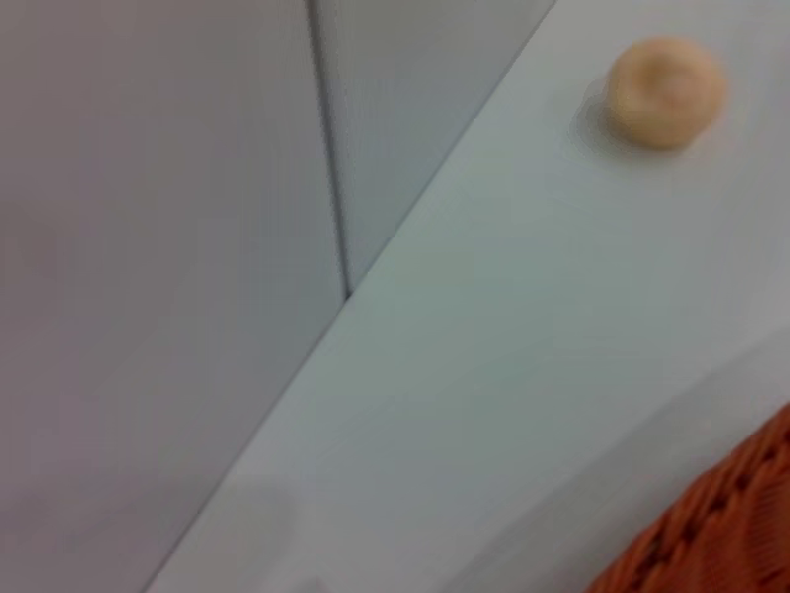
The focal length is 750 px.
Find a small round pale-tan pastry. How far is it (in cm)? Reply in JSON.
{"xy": [667, 90], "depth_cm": 40.7}
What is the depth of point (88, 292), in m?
0.19
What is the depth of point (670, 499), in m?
0.33
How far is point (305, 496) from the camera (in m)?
0.33
